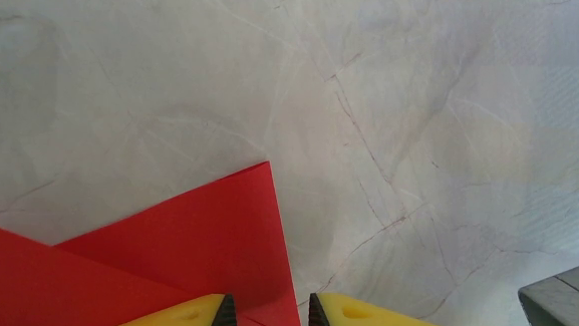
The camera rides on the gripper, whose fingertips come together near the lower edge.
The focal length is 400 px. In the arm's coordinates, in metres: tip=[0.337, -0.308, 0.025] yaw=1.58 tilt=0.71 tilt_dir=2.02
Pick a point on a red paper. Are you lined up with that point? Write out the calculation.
Red paper: at (210, 240)
Where the gripper would land if lowered straight down: (256, 303)
Offset right in the image ≈ -0.012 m
Offset up in the image ≈ 0.019 m
Image right, in the arm's axes = (cos(yaw), sin(yaw)) = (cos(1.58), sin(1.58)) = (-0.009, 1.000)
Image up, in the arm's axes = (-sin(yaw), cos(yaw)) = (-1.000, -0.009)
Move = offset right × image right + offset up × image up = -0.012 × (-0.009, 1.000) + 0.019 × (-1.000, -0.009) = (-0.019, -0.012) m
New position = tip + move = (0.337, -0.308) + (-0.019, -0.012) = (0.318, -0.320) m
Length of the move = √((-0.019)² + (-0.012)²) = 0.022 m
Lined up (within 0.02 m)? 0.022 ≥ 0.02, so no
